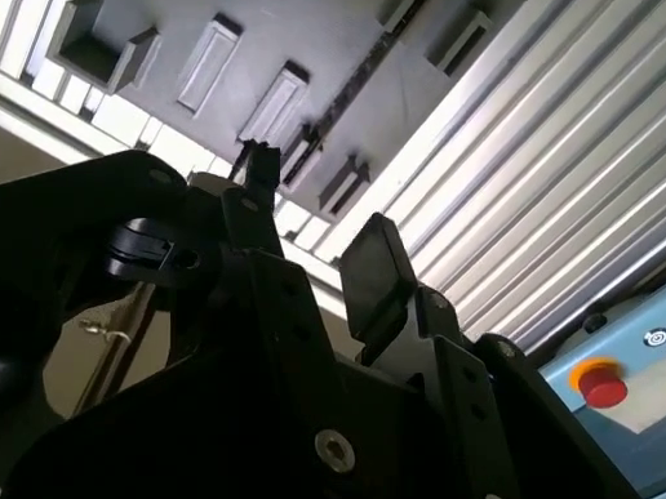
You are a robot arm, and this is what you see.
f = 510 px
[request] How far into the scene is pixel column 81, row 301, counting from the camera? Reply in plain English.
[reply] Pixel column 81, row 301 sits about 3.4 inches away.
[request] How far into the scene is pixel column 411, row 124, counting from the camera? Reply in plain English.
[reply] Pixel column 411, row 124 sits about 12.5 inches away.
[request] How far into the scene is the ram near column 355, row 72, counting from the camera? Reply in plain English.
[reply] The ram near column 355, row 72 sits about 11.7 inches away.
